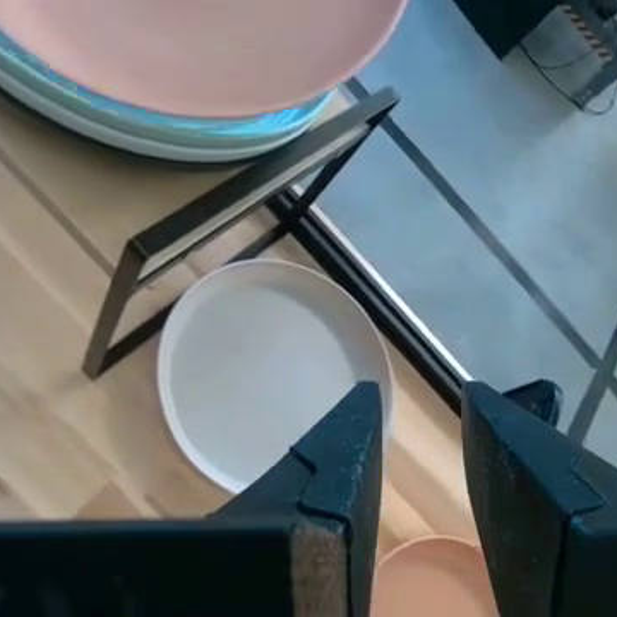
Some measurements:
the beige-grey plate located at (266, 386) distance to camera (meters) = 0.421
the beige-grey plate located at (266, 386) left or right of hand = left
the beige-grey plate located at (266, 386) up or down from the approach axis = down
